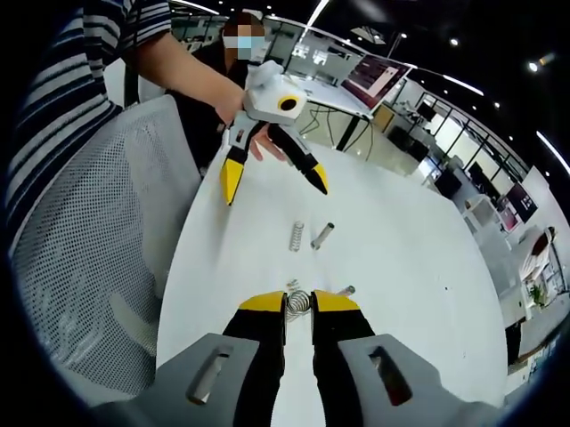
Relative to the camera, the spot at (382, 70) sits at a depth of 50.2 cm.
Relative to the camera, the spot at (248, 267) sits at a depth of 24.7 cm.
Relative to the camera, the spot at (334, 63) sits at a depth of 370.5 cm.
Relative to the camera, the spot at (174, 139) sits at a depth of 23.8 cm.
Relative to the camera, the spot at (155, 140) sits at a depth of 20.0 cm.
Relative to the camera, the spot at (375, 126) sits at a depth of 410.3 cm.
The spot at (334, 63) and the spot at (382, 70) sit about 465.8 cm from each other.
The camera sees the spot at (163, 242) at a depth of 23.2 cm.
